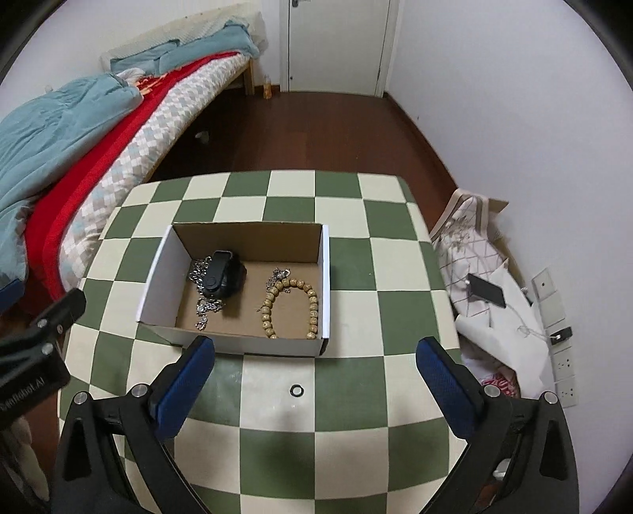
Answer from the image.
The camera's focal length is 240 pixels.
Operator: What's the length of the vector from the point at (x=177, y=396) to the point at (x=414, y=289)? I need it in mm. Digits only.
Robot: 278
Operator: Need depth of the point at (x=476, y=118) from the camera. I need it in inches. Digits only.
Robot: 28.6
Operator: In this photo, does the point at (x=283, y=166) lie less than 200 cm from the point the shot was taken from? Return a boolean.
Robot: true
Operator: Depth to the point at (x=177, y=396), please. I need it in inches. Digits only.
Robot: 2.7
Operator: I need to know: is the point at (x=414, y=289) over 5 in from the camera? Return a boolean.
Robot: true
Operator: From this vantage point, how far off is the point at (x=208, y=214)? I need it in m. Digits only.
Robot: 0.335
